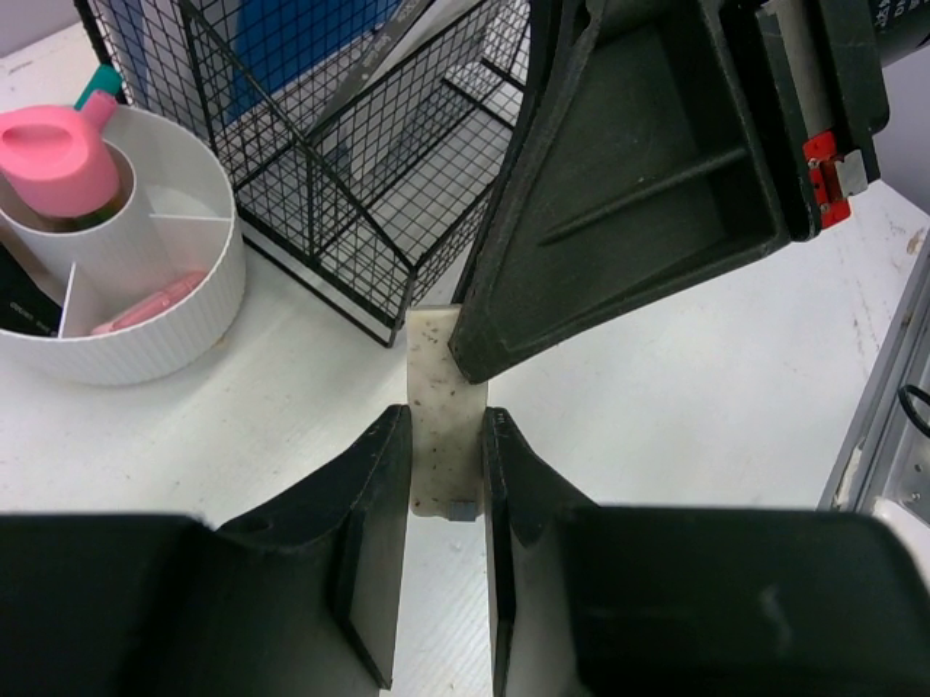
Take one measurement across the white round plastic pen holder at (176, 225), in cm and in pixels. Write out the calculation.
Real size ≈ 15.7 cm
Edge pixels: (122, 106), (122, 384)
Size in the image = 384 − 106 = 278 px
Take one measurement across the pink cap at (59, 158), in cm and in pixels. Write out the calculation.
Real size ≈ 4.7 cm
Edge pixels: (59, 106), (59, 217)
Size in the image = 217 − 106 = 111 px
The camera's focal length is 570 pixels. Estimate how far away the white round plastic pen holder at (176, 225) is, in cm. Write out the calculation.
Depth = focal length × real size ÷ size in the image = 570 × 15.7 ÷ 278 = 32.2 cm
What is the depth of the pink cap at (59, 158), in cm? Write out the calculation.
Depth = focal length × real size ÷ size in the image = 570 × 4.7 ÷ 111 = 24.1 cm
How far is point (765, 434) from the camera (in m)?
0.452
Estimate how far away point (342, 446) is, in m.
0.372
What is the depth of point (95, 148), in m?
0.245
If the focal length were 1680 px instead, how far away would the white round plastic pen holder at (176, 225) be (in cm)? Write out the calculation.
Depth = focal length × real size ÷ size in the image = 1680 × 15.7 ÷ 278 = 94.9 cm
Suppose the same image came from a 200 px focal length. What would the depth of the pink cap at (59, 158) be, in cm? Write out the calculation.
Depth = focal length × real size ÷ size in the image = 200 × 4.7 ÷ 111 = 8.5 cm
